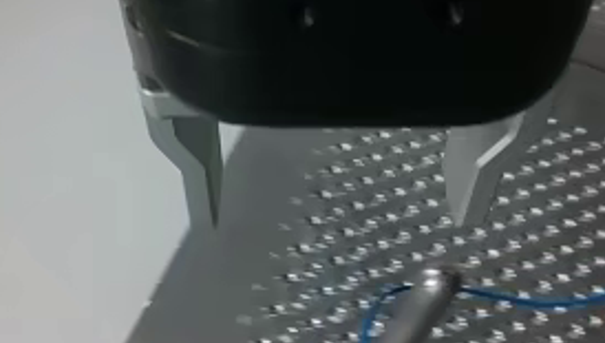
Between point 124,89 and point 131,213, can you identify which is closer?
point 131,213

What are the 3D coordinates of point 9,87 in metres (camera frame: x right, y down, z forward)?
(-0.190, -0.054, 0.432)

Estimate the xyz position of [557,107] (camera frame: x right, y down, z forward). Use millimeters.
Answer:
(173, -43, 462)

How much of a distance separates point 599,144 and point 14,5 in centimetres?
41.6

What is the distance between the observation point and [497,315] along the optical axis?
1.178 ft

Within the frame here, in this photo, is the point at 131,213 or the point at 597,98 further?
the point at 597,98

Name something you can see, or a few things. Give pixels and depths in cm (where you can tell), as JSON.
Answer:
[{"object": "blue cable", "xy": [586, 299]}, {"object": "thin upright post", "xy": [416, 310], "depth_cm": 19.6}]

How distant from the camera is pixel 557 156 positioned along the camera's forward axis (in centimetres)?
43.7

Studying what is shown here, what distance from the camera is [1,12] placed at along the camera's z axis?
475mm

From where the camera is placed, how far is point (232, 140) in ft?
1.344

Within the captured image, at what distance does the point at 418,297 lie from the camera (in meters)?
0.192

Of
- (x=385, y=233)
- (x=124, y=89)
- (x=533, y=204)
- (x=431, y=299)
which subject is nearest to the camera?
(x=431, y=299)

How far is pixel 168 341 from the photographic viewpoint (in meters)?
0.326

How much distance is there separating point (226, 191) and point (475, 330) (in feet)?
0.510

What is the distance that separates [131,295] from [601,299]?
0.252 metres

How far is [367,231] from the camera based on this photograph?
0.382 m

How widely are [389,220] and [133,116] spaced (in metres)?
0.178

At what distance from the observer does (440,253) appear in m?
0.381
